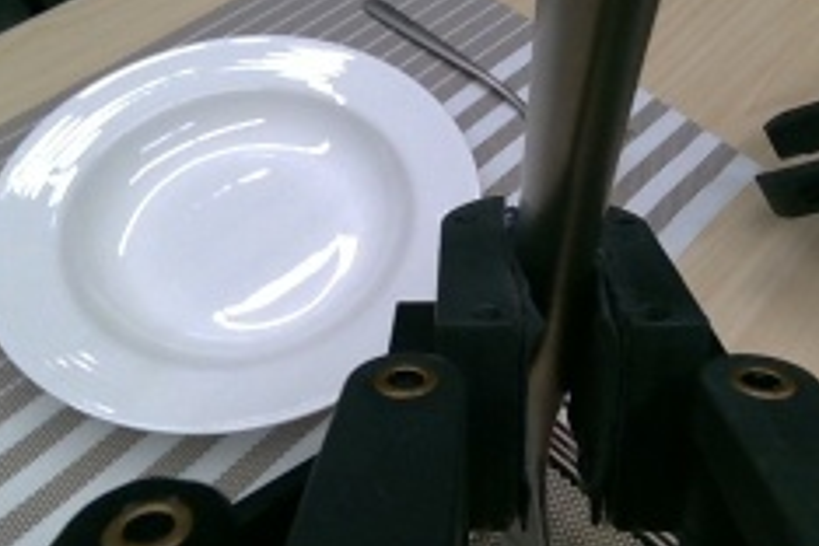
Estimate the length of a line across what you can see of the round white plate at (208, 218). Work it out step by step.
Actual size ~ 20.6 cm
Edges: (66, 401), (364, 58)
Size in pixels = sqrt((364 - 66)**2 + (401 - 58)**2) = 454 px
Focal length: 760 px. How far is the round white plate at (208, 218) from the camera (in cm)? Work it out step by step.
Distance from the camera = focal length * actual size / size in pixels = 760 * 20.6 / 454 = 34.5 cm
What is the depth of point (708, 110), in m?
0.43
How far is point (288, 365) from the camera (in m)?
0.29
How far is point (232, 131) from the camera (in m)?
0.38
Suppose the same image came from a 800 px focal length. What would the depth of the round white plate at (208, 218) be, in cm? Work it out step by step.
Distance from the camera = focal length * actual size / size in pixels = 800 * 20.6 / 454 = 36.3 cm
